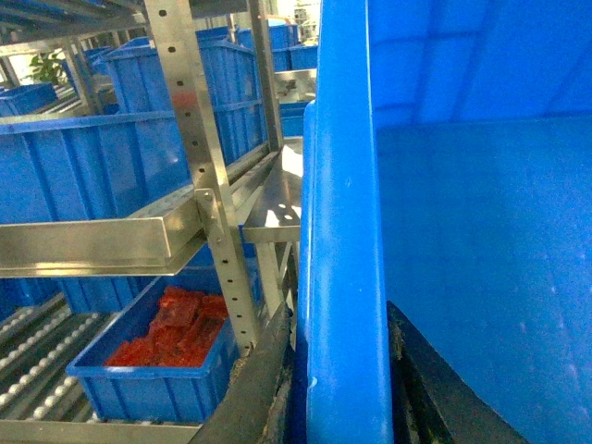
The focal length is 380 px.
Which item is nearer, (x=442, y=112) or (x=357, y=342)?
(x=357, y=342)

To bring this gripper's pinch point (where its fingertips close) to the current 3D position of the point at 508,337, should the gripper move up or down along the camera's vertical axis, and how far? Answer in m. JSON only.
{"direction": "down", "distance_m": 0.041}

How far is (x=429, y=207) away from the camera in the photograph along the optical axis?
0.846 feet

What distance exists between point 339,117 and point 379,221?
0.03m

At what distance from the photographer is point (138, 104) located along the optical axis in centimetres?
107.3

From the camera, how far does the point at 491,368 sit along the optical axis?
0.21 m

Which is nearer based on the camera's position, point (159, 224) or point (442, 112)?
point (442, 112)

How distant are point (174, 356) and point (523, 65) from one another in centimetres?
99.1

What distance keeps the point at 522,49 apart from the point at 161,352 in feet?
3.40

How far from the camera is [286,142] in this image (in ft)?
4.40

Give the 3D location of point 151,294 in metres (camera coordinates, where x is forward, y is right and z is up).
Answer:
(1.171, -0.479, -0.203)

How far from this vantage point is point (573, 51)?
0.22 m

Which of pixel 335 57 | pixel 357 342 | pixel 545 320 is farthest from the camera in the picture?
pixel 545 320

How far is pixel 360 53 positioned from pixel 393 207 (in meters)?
0.17

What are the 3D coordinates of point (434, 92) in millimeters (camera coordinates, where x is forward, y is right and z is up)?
(259, 91, 96)

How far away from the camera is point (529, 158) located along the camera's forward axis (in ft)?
0.86

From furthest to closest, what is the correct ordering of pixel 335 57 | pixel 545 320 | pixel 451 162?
pixel 451 162, pixel 545 320, pixel 335 57

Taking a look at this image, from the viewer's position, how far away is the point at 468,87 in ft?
0.84

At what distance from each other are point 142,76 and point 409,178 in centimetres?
101.3

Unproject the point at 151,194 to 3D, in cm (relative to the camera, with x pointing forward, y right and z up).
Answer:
(71.2, -29.1, 6.8)

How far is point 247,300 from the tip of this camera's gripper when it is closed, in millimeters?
718

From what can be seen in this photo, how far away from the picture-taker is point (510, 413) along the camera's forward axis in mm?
197

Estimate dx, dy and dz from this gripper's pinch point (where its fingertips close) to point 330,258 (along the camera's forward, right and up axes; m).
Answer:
(-0.021, -0.003, 0.017)

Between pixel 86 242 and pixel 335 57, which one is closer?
pixel 335 57

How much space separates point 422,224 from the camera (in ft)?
0.83

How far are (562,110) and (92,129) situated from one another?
60.9 cm

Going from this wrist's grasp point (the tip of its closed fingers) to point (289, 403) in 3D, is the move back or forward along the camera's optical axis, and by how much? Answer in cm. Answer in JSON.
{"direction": "back", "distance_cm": 2.5}
